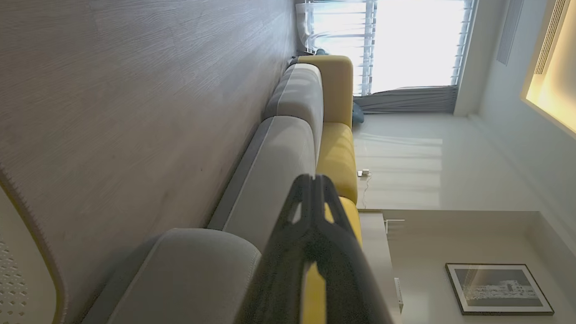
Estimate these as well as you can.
Operator: Of the surface at <517, 253> and the surface at <388, 90>, which lies nearer to the camera?
Robot: The surface at <517, 253>.
Operator: Give me the range from the camera to the surface at <45, 221>.
Robot: 1.8 ft.
Operator: Taking the surface at <198, 189> as the closer one, how much farther is the surface at <370, 213>?
Robot: 4.1 ft.
Operator: Need depth of the surface at <480, 108> from the camera.
Robot: 13.0 ft.
Operator: From the viewpoint of this shot, is the surface at <465, 315> under 10 ft away?
Robot: Yes.
Operator: What's the straight distance from the surface at <480, 108> over to the surface at <198, 189>?
Robot: 13.7 ft.
Operator: Tell me the distance between the surface at <370, 213> and the surface at <45, 221>.
Robot: 7.0 ft.
